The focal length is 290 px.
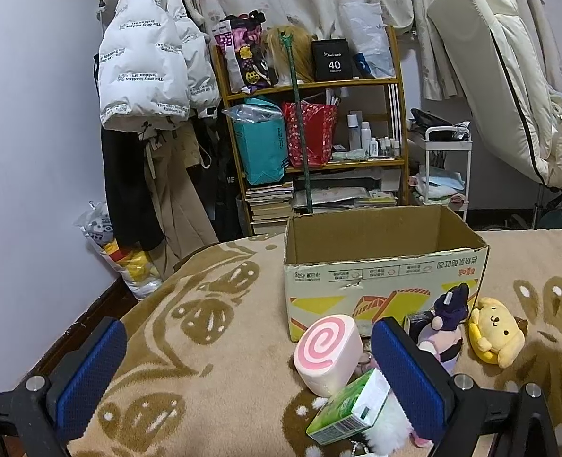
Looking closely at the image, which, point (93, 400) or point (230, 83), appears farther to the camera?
point (230, 83)

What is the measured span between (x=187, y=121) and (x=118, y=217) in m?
0.460

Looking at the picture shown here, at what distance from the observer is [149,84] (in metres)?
0.687

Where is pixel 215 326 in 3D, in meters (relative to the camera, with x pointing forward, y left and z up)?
(0.396, 0.092, -0.141)

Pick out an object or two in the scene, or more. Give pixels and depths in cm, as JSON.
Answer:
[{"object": "swirl cushion", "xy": [326, 355], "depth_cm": 25.8}]

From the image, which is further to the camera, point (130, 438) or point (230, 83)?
point (230, 83)

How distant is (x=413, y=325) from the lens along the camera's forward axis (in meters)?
0.291

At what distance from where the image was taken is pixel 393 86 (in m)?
1.078

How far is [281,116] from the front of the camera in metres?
1.018

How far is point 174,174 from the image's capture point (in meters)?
1.051

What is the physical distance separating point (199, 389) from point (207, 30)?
1.329m

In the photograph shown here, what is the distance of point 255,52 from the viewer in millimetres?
961

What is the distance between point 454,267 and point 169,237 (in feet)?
3.455

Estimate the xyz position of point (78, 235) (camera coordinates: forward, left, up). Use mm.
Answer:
(954, 797, -25)

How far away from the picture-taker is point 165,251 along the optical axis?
1.110 metres

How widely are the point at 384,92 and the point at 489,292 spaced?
1095 millimetres

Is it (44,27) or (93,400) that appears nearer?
(93,400)

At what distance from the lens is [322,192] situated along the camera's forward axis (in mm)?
1195
